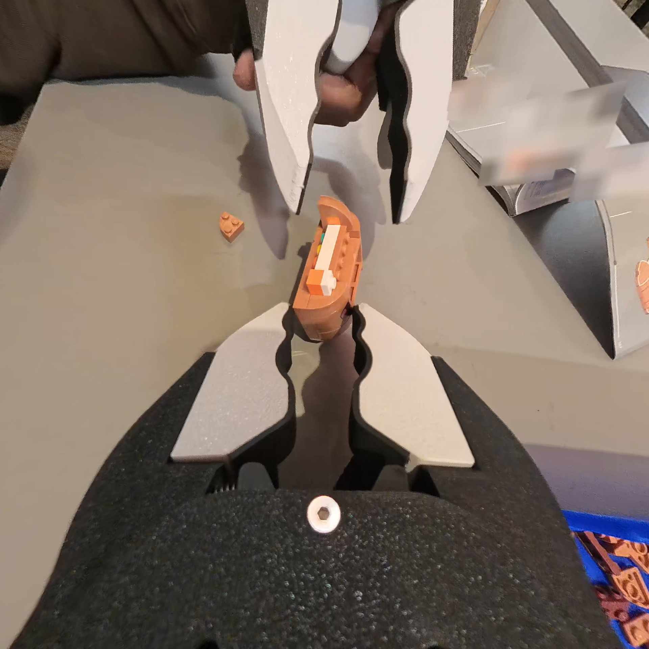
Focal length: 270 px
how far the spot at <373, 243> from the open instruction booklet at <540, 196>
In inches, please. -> Approximately 6.2 in.
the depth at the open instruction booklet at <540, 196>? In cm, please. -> About 22.9 cm from the camera.
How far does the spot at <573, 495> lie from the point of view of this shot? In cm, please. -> Depth: 15.5 cm.
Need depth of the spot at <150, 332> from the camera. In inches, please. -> Its depth is about 6.1 in.
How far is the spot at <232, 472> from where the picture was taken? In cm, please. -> Its depth is about 6.3 cm.
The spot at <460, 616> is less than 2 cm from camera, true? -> no
